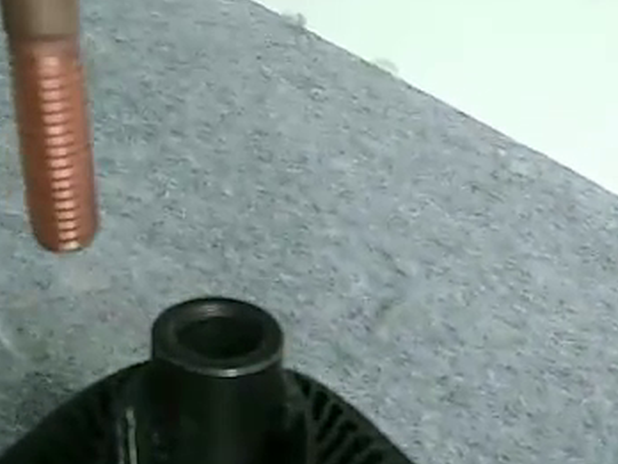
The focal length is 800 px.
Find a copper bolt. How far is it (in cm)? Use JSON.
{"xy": [45, 73], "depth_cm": 9.8}
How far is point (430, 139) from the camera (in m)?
0.407
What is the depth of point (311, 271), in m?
0.303
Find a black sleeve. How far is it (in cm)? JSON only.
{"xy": [210, 420], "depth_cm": 11.0}
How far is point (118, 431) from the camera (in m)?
0.111
